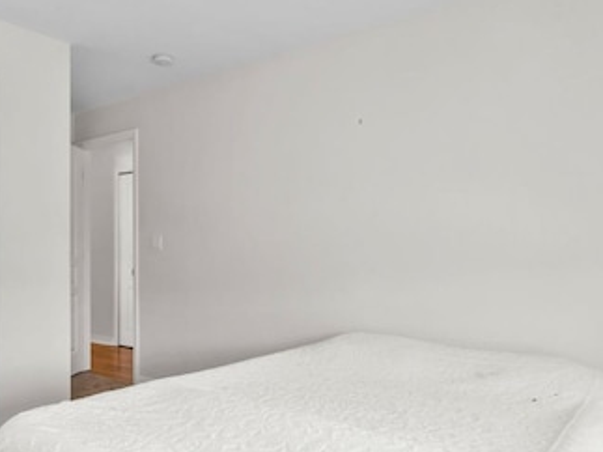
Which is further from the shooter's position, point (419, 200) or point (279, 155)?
point (279, 155)

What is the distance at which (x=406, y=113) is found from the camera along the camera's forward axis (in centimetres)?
288

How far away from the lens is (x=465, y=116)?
2.70 meters

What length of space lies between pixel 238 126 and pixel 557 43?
1.91m

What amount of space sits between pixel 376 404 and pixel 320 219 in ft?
4.91

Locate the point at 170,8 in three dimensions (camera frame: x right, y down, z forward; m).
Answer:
(-0.68, -1.12, 2.69)

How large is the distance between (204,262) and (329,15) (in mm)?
1815

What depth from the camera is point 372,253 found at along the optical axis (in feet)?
9.72

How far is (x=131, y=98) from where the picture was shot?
4176mm

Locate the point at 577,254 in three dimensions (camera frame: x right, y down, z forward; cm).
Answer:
(119, 13, 238)

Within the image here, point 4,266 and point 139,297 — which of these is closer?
point 4,266

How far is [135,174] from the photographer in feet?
13.5

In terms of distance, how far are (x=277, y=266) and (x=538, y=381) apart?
171 cm

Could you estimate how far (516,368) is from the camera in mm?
2163

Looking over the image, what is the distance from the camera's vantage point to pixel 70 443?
131cm

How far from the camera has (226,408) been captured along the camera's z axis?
1.67 m

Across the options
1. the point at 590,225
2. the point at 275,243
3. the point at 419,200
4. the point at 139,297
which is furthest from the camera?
the point at 139,297

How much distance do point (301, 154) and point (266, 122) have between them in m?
0.36

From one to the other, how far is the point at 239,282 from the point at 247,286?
0.07 m

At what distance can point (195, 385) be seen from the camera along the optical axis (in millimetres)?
1919

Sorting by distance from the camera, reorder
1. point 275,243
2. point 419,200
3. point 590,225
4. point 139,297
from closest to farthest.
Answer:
1. point 590,225
2. point 419,200
3. point 275,243
4. point 139,297

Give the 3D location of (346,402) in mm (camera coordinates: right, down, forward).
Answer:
(149, 617, 1830)

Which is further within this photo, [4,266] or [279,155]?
[279,155]
